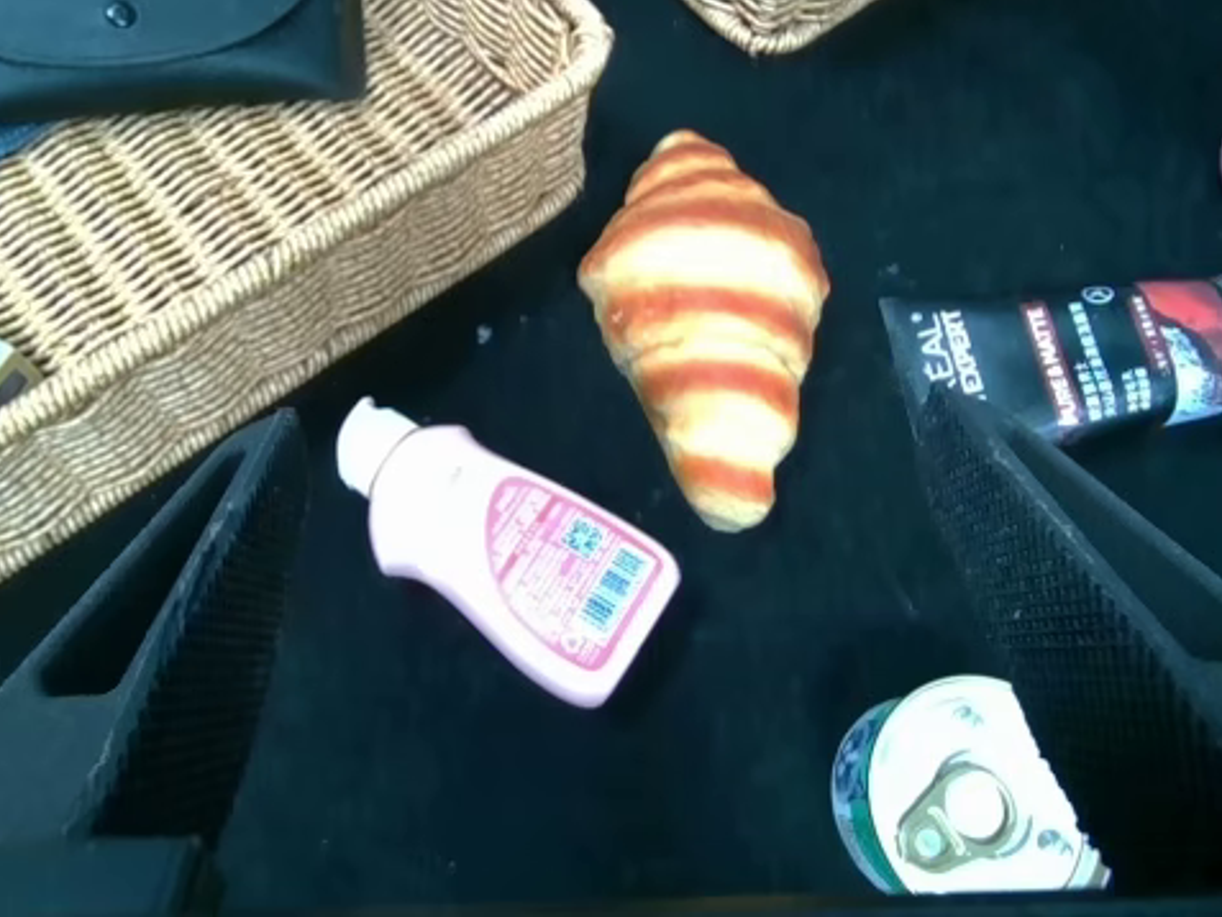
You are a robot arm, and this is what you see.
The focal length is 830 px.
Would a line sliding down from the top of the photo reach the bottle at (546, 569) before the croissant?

no

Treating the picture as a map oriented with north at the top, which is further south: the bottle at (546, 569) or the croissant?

the bottle

